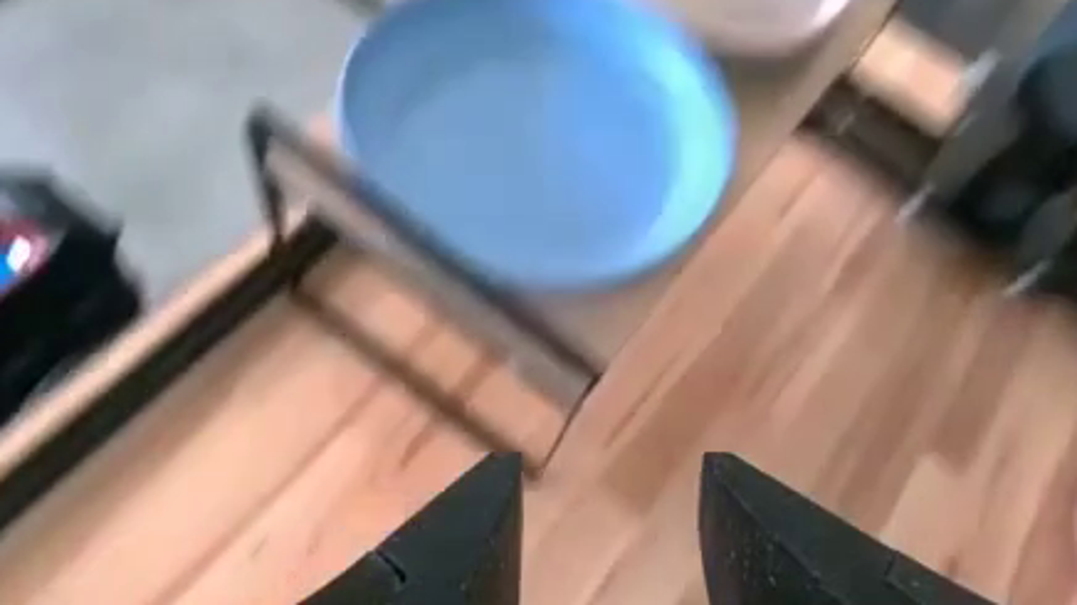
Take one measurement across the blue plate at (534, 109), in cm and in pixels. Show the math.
Real span ≈ 18.9 cm
Opposite edges: (400, 3), (685, 241)
Apparent span = √((685 − 400)² + (241 − 3)²) = 371 px
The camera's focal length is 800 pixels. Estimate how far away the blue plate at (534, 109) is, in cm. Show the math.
Depth = focal length × real span ÷ apparent span = 800 × 18.9 ÷ 371 = 40.8 cm
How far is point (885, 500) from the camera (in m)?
0.541
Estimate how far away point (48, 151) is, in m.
1.506
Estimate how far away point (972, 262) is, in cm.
65.4
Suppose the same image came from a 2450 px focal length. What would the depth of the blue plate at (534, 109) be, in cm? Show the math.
Depth = focal length × real span ÷ apparent span = 2450 × 18.9 ÷ 371 = 124.8 cm
